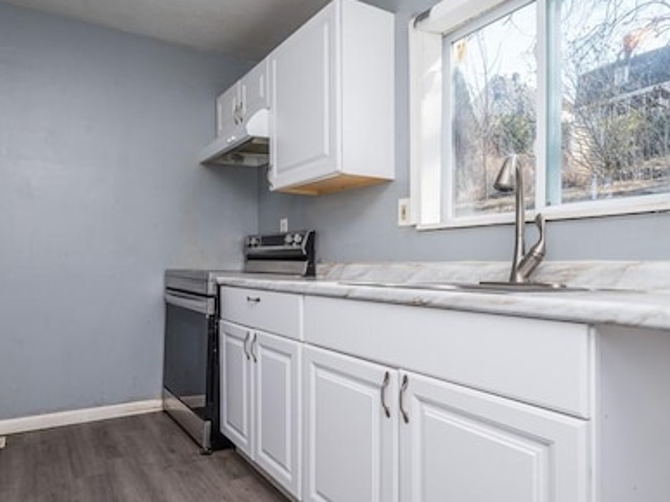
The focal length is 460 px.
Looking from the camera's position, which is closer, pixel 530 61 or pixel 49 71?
pixel 530 61

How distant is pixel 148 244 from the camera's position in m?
2.73

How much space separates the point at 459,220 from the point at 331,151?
59cm

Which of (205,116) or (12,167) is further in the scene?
(205,116)

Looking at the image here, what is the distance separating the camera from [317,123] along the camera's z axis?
2.04 meters

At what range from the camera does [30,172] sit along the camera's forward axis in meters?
2.34

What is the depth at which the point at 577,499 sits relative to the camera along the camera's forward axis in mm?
879

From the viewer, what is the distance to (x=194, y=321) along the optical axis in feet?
7.67

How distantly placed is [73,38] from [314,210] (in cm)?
175

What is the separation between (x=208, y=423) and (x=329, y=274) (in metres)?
0.96

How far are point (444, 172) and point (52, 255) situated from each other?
83.6 inches

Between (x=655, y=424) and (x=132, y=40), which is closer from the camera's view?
(x=655, y=424)

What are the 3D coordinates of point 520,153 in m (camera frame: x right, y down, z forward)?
(0.64, -0.35, 1.80)

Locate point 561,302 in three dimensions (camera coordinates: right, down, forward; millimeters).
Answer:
(390, 93, 888)

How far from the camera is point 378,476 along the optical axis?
1270mm

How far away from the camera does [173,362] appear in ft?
8.49

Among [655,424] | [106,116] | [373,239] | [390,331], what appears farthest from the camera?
[106,116]

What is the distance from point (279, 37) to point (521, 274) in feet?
7.35

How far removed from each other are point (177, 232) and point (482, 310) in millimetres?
2275

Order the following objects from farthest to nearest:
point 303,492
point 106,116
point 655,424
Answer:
point 106,116
point 303,492
point 655,424

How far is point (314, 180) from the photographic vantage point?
2129 millimetres

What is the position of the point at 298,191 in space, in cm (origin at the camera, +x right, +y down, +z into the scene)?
(-22, -32, 248)

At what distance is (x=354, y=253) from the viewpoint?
7.58 ft
